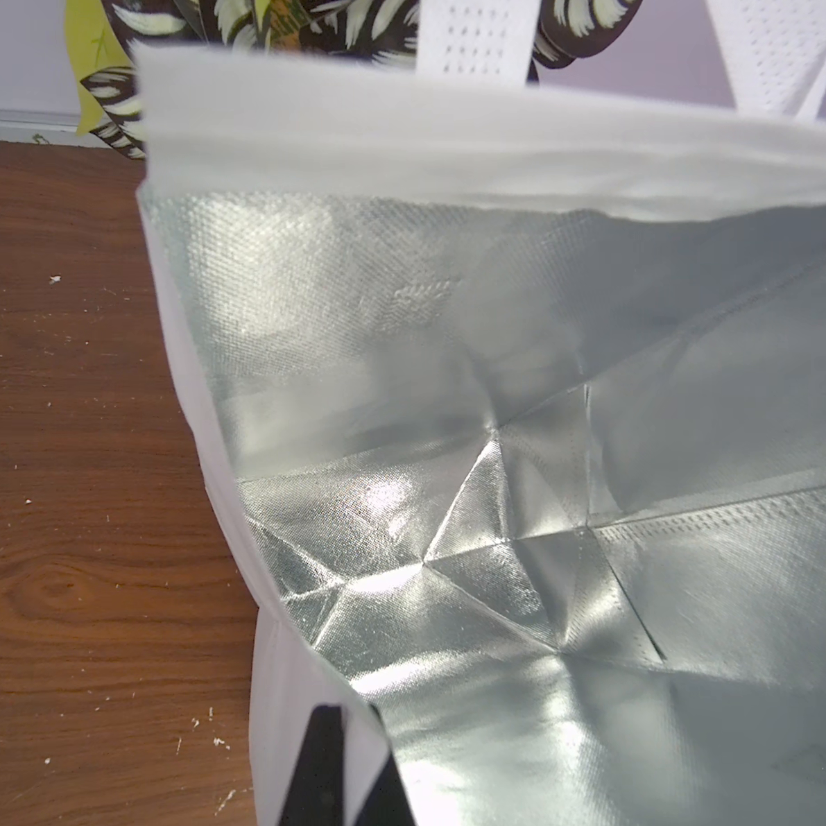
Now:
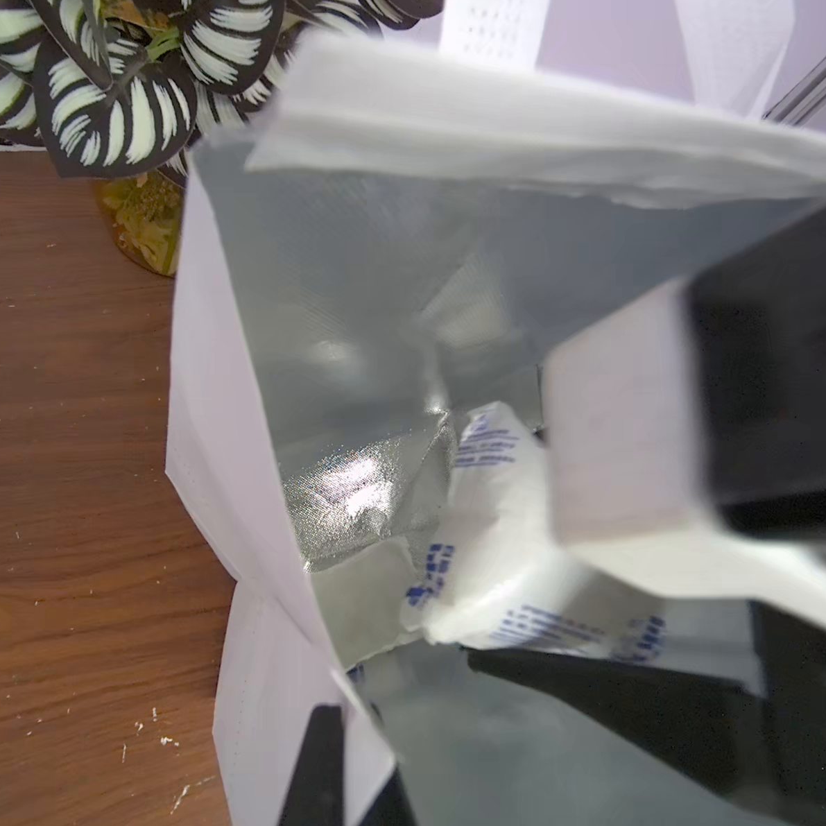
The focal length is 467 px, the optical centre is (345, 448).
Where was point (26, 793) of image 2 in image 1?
[88, 765]
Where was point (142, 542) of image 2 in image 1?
[217, 544]
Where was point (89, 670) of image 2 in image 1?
[156, 659]
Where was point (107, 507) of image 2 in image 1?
[189, 504]
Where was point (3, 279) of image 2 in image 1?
[121, 272]
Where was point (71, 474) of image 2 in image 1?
[160, 467]
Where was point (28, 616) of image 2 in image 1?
[108, 598]
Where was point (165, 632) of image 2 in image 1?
[229, 636]
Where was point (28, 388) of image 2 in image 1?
[132, 379]
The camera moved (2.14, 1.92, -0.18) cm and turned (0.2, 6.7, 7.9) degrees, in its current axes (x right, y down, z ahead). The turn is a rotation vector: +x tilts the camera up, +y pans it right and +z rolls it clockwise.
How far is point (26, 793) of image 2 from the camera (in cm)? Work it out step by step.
In image 1: (88, 765)
Lens distortion: small, but non-square pixels can throw off triangulation
Depth ~ 27.1 cm
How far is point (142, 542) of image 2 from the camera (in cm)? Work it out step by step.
In image 1: (217, 544)
Lens distortion: small
Corrected for the turn = (217, 544) rotated by (-0.2, -6.7, -7.9) degrees = (172, 571)
Shift in x = 172 - 142 = 30 px
Pixels from centre = 172 - 345 = -173 px
Depth = (focal length * move right - pixels from centre * move ahead) / shift = (467 * 2.14 - (-173) * (-0.18)) / 30 = (999.38 - 31.14) / 30 = 968.24 / 30 = 32.3 cm
